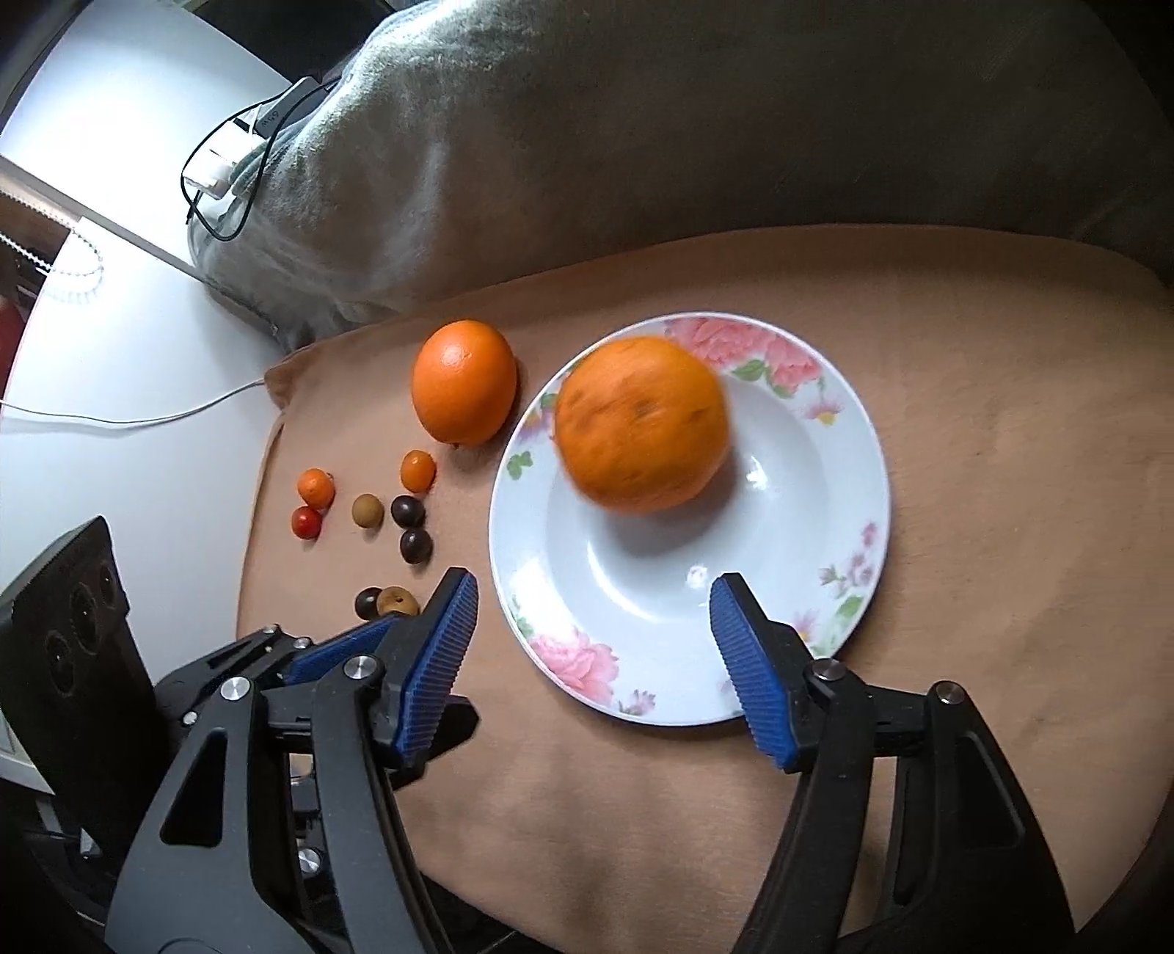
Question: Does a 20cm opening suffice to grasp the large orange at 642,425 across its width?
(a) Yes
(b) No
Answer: (a)

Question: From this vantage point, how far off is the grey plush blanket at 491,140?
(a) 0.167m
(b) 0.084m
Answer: (a)

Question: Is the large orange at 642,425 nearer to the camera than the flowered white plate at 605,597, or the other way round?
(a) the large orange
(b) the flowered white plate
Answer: (a)

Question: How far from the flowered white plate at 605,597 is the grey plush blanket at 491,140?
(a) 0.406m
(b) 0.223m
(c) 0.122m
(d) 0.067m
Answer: (b)

